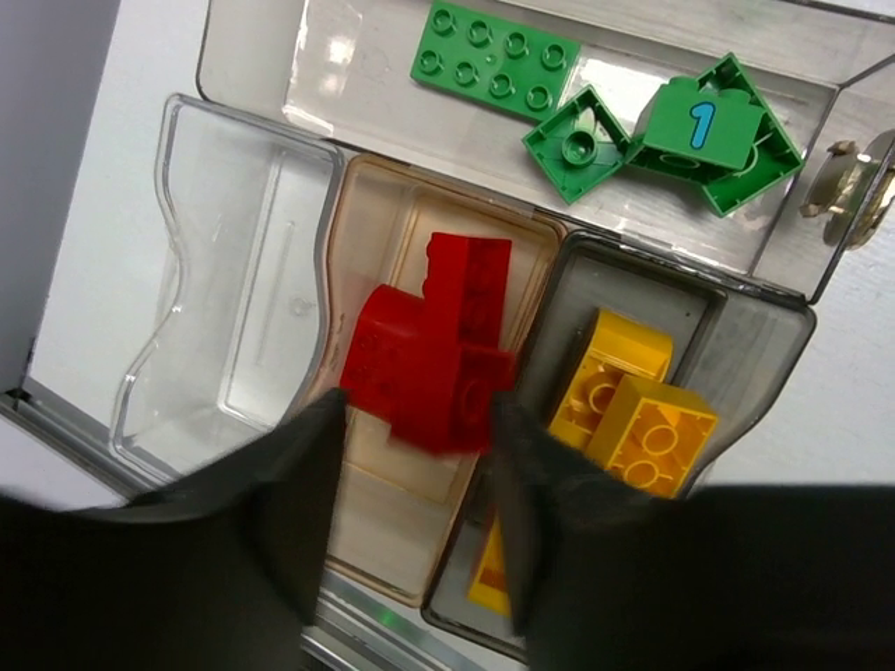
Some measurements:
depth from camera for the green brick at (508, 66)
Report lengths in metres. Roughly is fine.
0.22 m
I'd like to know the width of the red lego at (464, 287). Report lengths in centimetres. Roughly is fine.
3 cm
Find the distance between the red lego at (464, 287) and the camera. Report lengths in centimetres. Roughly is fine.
21 cm
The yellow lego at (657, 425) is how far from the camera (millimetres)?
198 mm
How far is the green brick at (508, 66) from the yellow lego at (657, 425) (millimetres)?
152 mm
